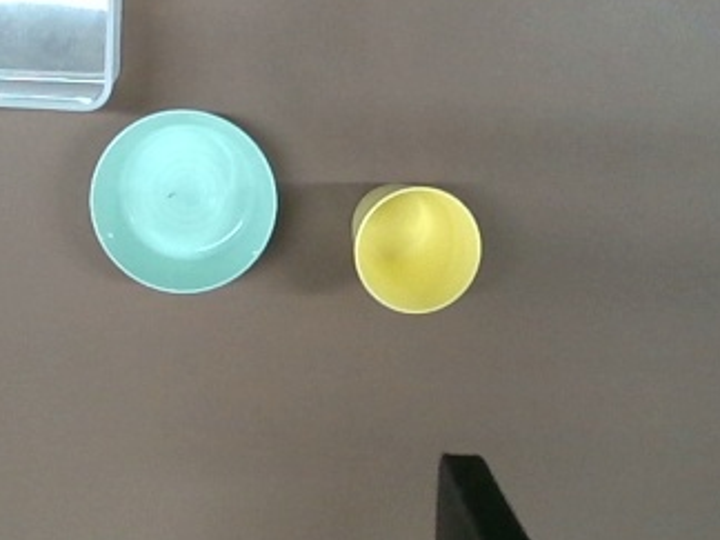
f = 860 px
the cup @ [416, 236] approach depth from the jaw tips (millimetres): 422
